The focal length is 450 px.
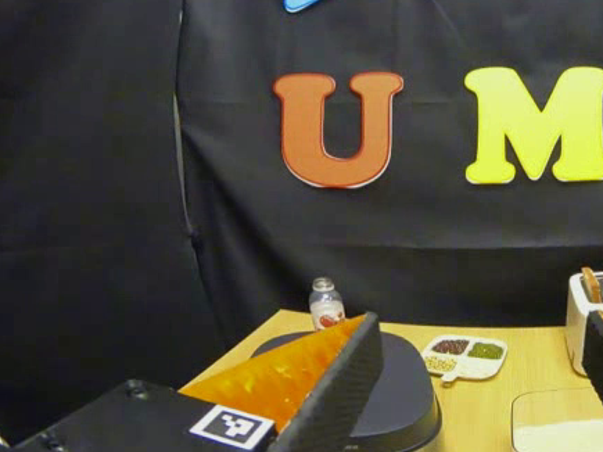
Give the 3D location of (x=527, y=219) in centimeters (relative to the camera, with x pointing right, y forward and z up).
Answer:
(47.4, 85.5, 0.5)

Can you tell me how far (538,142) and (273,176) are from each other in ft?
2.00

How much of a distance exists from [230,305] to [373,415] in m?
0.82

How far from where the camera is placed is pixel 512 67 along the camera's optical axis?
79.1cm

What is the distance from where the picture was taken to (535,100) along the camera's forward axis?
79.4 centimetres

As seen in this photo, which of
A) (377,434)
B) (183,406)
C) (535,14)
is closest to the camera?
(183,406)

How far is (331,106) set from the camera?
96.5cm

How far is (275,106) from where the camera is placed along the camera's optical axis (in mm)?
1017

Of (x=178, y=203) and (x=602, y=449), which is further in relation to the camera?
(x=178, y=203)

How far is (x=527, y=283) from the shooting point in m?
0.88

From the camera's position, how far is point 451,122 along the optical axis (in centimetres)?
87.6

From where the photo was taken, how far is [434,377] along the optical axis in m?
0.70

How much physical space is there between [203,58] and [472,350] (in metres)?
0.93

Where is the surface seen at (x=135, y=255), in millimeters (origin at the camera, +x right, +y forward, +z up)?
(-397, 985, -95)

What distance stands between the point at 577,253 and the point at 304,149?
0.67 meters

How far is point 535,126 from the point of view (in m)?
0.81

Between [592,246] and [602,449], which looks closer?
[602,449]

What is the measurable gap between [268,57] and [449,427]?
925 millimetres

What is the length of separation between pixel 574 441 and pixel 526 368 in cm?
25.1

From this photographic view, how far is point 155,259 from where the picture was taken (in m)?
1.03

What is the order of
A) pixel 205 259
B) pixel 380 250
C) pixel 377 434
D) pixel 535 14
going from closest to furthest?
1. pixel 377 434
2. pixel 535 14
3. pixel 380 250
4. pixel 205 259

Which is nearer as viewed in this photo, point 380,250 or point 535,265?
point 535,265

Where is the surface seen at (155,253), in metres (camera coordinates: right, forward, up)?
(-0.360, 1.036, -0.087)
